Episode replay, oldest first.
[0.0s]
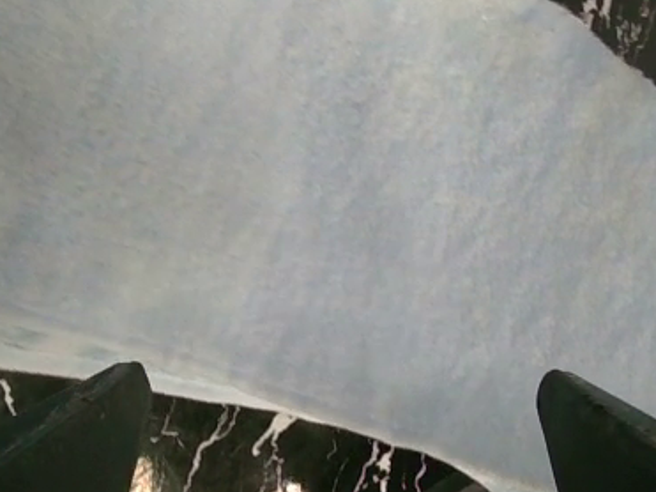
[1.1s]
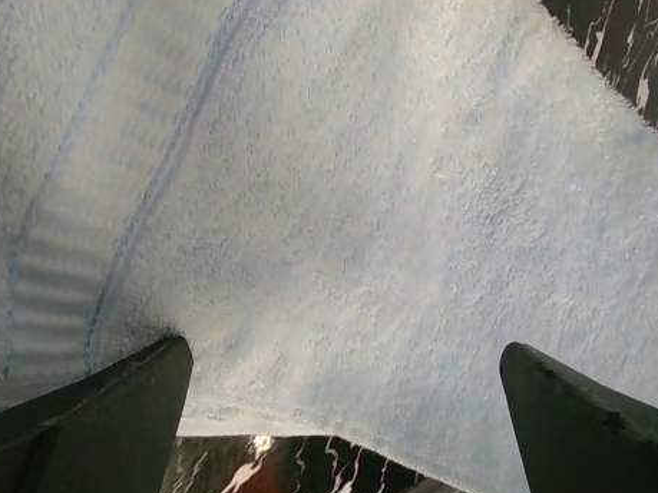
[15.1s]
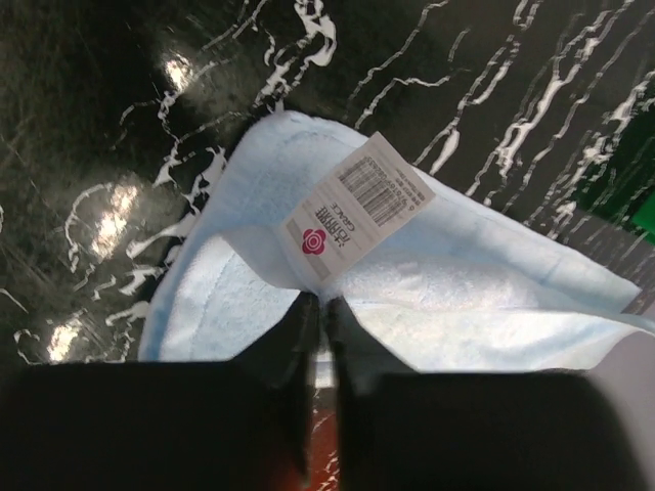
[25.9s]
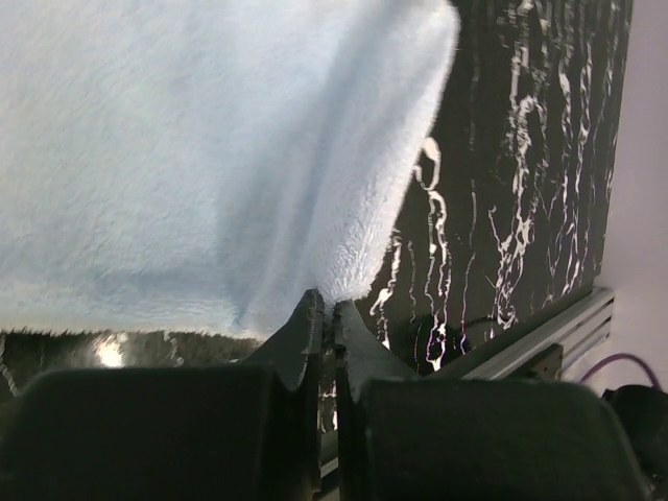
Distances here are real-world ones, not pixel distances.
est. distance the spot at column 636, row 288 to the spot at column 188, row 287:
66 cm
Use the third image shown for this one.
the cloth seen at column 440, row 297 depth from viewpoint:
29 cm
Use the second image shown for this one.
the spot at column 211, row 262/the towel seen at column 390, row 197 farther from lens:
the towel seen at column 390, row 197
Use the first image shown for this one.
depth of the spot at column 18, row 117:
16 cm
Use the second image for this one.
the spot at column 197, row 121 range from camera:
13 cm
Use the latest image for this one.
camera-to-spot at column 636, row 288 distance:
59 cm
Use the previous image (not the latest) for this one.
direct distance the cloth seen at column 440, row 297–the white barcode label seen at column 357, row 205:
17 cm
